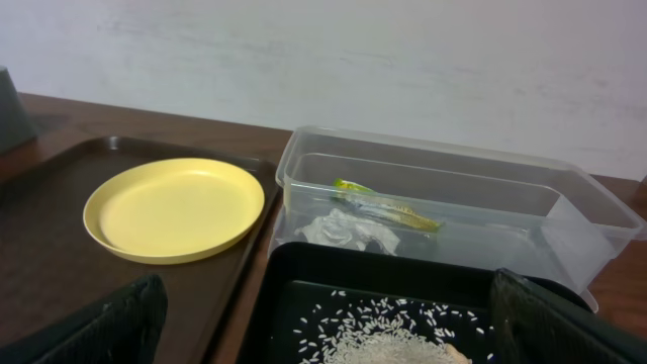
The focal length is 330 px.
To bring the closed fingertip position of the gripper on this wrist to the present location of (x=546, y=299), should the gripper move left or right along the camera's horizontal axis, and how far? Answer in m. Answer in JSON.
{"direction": "right", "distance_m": 0.050}

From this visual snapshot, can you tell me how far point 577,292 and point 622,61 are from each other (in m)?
0.398

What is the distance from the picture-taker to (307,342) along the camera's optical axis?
0.260 m

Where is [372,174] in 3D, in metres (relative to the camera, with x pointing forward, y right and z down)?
(0.385, 0.061, -0.007)

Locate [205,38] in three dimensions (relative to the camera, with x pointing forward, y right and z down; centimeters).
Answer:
(54.7, -19.3, -23.8)

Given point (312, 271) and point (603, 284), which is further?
point (603, 284)

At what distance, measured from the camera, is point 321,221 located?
0.326 metres

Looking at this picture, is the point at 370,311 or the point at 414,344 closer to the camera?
the point at 414,344

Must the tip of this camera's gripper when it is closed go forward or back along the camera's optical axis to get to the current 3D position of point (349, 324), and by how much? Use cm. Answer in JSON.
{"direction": "forward", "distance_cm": 18.3}

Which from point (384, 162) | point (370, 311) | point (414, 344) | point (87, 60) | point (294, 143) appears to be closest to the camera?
point (414, 344)

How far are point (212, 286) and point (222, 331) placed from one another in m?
0.046

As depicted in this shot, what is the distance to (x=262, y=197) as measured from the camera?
0.396 meters

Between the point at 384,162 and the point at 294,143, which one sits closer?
the point at 294,143

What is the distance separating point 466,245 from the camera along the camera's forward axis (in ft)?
1.066

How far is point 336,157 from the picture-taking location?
0.374m

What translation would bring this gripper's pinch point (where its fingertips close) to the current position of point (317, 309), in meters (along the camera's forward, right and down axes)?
(0.192, -0.002, 0.078)

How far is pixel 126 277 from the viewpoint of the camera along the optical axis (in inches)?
11.53

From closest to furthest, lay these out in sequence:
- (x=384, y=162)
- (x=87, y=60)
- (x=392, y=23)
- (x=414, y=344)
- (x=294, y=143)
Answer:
(x=414, y=344) < (x=294, y=143) < (x=384, y=162) < (x=392, y=23) < (x=87, y=60)

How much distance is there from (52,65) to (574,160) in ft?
3.174

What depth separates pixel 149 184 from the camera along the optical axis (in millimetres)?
407

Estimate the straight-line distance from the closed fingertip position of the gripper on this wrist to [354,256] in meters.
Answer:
0.202

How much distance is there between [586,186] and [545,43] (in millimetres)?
269

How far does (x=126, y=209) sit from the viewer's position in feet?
1.194

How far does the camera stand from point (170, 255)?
0.993ft

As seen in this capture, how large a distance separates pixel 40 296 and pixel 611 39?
2.499 ft

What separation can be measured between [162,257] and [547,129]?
2.023 feet

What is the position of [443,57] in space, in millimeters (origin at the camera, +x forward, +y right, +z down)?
(521, 196, -197)
